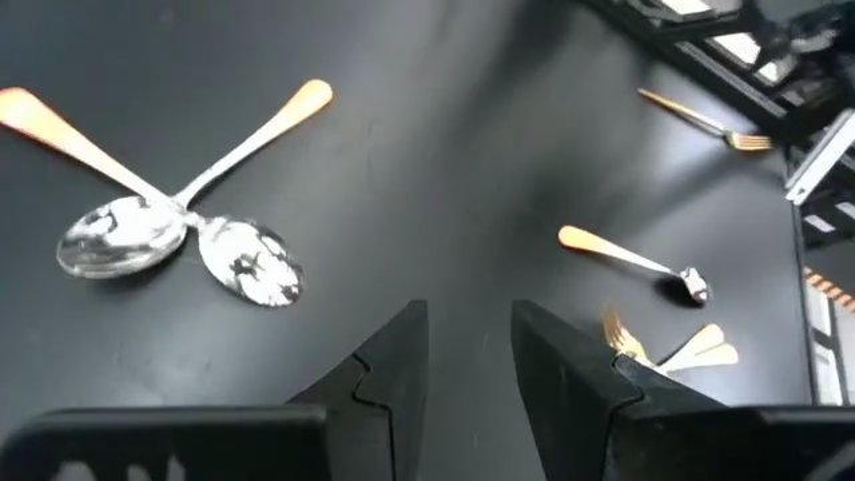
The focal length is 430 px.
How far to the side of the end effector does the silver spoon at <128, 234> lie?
left 167 millimeters
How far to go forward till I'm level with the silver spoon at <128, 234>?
around 112 millimeters
